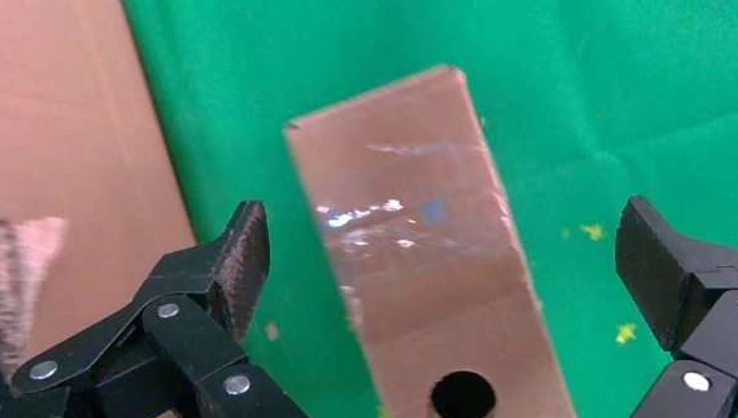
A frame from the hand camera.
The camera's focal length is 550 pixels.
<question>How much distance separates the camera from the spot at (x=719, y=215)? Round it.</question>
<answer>41cm</answer>
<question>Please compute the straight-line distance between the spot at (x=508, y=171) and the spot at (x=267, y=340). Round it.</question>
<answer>23cm</answer>
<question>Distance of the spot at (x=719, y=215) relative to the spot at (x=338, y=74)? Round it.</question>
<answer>32cm</answer>
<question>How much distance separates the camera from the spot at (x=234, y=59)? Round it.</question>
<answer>42cm</answer>
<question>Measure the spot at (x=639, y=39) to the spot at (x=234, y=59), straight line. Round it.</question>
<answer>31cm</answer>
